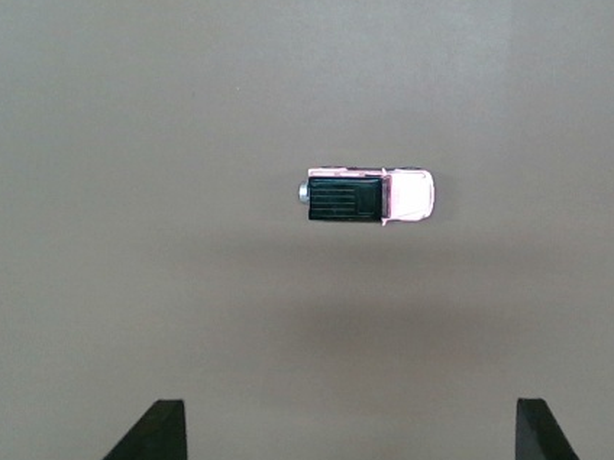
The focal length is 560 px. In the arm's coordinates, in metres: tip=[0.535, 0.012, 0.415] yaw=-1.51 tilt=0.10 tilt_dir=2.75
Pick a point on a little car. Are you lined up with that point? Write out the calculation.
Little car: pixel (385, 196)
Going straight down, the gripper lands at: (394, 192)
Error right in the image ≈ -0.008 m
Error up in the image ≈ -0.003 m
Image right, in the arm's axes = (cos(yaw), sin(yaw)) = (cos(-1.51), sin(-1.51)) = (0.061, -0.998)
Image up, in the arm's axes = (-sin(yaw), cos(yaw)) = (0.998, 0.061)
Move = error right × image right + error up × image up = -0.008 × (0.061, -0.998) + (-0.003) × (0.998, 0.061) = (-0.003, 0.008) m
Target = tip + move = (0.535, 0.012) + (-0.003, 0.008) = (0.532, 0.020) m
Distance to move = √((-0.003)² + 0.008²) = 0.009 m
Lined up (within 0.02 m)? 0.009 < 0.02, so yes
